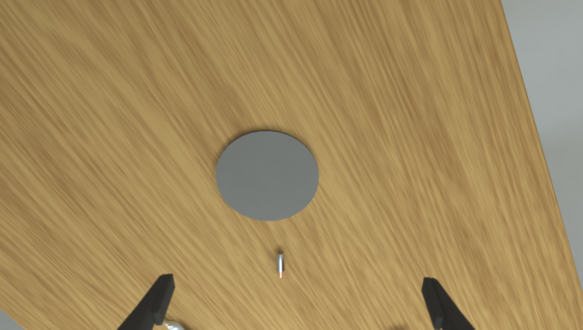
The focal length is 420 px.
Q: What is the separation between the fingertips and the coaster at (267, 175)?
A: Approx. 29cm.
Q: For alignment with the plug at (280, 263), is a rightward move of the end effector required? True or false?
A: False.
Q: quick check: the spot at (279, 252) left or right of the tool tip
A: Left.
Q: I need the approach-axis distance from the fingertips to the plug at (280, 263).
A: Approx. 26cm.
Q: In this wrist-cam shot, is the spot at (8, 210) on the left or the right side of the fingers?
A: Left.
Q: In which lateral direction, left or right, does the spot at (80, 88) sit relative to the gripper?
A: Left.
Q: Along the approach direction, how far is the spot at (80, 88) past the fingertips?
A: Approx. 27cm.
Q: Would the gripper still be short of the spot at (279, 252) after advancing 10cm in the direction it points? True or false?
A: True.
